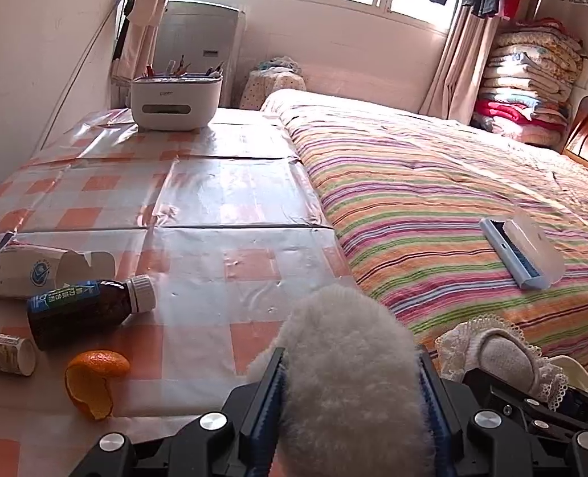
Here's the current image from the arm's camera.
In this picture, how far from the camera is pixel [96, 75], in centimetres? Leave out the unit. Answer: 116.2
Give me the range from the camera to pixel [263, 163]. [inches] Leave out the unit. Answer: 24.2
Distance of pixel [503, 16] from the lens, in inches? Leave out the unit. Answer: 70.5
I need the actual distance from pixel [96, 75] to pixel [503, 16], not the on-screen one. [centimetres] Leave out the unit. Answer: 251.3
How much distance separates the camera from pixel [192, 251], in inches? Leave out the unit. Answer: 14.4
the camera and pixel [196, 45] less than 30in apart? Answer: no
